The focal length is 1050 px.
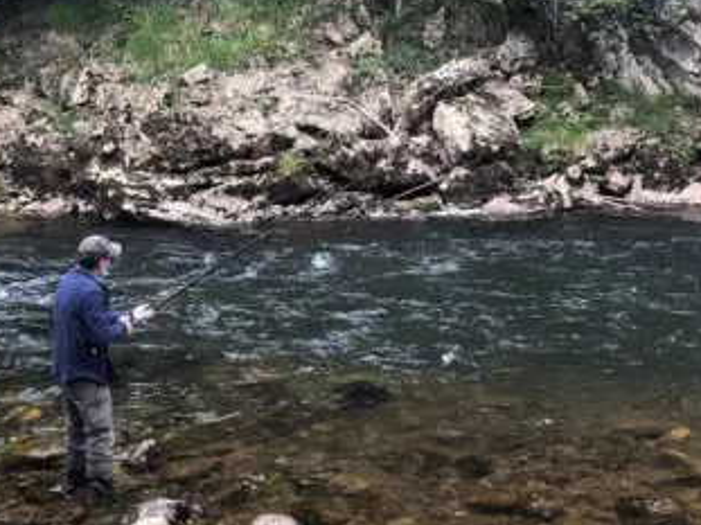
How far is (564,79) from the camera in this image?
2492 cm

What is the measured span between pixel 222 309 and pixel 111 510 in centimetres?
642

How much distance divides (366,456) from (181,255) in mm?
9076

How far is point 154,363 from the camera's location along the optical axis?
1117 cm

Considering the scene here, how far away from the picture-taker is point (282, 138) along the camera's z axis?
21.8m

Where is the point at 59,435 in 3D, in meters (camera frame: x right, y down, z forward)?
(-2.45, 1.46, 8.74)

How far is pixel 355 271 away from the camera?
15.7 m

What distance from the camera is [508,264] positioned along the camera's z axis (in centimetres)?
1612

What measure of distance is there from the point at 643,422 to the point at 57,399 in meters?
5.31

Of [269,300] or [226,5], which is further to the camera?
[226,5]

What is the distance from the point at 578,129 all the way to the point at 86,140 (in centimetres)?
1071

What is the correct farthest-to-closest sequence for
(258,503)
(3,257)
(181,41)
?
(181,41)
(3,257)
(258,503)

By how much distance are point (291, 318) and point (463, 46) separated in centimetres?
1467

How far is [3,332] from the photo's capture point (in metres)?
12.3

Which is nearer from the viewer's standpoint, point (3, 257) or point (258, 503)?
point (258, 503)

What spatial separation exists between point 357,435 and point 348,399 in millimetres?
1015

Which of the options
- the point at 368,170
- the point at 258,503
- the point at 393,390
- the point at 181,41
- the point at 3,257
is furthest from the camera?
the point at 181,41

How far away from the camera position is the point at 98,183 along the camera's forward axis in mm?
20920

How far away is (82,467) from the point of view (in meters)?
7.61

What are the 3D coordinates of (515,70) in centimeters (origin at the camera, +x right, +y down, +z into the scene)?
(383, -449, 2497)

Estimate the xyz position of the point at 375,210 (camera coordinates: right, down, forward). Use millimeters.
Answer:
(467, -1003, 20421)

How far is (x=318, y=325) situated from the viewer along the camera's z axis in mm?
12785
